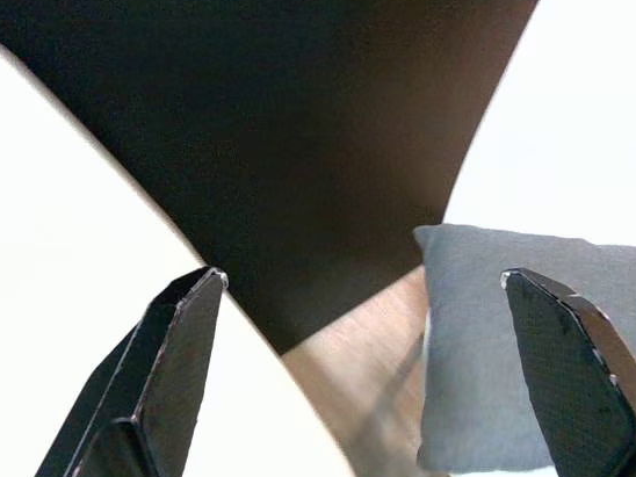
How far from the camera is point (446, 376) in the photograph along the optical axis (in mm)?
442

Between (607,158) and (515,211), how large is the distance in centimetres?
12.0

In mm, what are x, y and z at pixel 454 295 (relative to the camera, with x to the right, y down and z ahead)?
(141, 58, 490)

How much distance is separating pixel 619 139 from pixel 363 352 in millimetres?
610

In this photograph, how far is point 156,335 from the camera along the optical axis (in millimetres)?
83

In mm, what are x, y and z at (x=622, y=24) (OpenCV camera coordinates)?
(311, -218, 467)

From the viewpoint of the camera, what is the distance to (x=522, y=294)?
10.8 cm

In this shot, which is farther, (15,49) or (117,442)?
(15,49)

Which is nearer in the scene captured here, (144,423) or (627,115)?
(144,423)

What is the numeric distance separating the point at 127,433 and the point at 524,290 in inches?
3.32

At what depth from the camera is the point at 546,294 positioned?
0.317 feet

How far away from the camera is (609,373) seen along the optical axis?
0.074 metres

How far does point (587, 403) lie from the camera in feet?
0.257

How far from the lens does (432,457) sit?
0.417m

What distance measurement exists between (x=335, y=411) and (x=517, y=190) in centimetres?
53.3

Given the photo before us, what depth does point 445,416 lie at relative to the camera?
0.425 metres

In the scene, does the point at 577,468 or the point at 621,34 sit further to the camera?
the point at 621,34

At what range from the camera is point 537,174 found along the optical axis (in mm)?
564

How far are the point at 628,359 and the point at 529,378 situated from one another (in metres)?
0.027

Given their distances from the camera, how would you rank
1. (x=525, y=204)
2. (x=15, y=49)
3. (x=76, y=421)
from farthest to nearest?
(x=525, y=204) > (x=15, y=49) > (x=76, y=421)

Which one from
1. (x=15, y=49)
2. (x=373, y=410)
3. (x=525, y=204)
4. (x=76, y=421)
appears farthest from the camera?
(x=373, y=410)

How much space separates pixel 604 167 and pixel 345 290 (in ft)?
1.606

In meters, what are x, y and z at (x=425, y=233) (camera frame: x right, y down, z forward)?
(0.134, -0.007, 0.590)
